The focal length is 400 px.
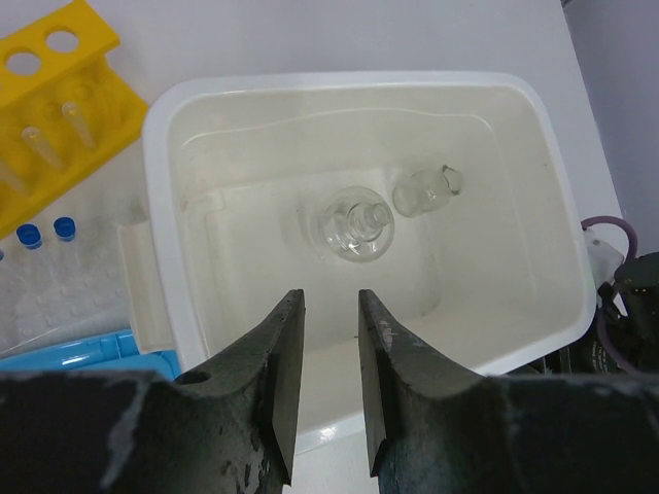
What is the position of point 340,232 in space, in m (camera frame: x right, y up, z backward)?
(0.005, 0.016, -0.451)

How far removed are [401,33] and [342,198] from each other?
25.1 cm

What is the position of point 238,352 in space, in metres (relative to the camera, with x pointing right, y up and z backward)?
(-0.022, -0.024, -0.089)

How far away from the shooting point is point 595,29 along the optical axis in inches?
26.76

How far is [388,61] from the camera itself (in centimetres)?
51.5

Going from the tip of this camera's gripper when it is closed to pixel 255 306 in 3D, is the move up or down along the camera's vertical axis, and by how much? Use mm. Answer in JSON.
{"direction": "down", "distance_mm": 42}

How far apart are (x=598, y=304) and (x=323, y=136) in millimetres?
284

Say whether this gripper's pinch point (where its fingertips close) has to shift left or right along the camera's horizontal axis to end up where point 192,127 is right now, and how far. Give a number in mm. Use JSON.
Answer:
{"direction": "left", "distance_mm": 92}

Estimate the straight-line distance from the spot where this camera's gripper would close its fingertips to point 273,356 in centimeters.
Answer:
6.4

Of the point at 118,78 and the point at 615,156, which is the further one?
the point at 615,156

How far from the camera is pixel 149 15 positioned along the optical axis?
1.350 feet

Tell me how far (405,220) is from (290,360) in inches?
15.82

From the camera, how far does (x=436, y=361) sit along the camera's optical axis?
0.272ft

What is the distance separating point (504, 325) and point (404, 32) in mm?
399

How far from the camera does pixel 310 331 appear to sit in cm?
42.4

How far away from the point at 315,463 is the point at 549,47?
0.688m

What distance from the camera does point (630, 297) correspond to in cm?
30.3

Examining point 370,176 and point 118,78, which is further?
point 370,176

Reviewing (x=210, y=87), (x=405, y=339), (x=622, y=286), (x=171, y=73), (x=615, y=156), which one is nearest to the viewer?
(x=405, y=339)

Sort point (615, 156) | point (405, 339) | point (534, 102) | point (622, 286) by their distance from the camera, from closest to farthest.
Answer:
point (405, 339) < point (622, 286) < point (534, 102) < point (615, 156)

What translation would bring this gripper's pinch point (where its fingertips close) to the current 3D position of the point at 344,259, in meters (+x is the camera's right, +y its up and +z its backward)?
(0.012, 0.004, -0.301)

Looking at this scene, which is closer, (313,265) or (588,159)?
(313,265)

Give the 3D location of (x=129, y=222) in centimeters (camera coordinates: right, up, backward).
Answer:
(-19.3, 2.2, -37.3)

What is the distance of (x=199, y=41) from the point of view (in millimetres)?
427

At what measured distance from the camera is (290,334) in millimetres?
104

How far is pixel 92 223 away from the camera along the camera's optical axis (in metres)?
0.364

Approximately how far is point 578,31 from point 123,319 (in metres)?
0.842
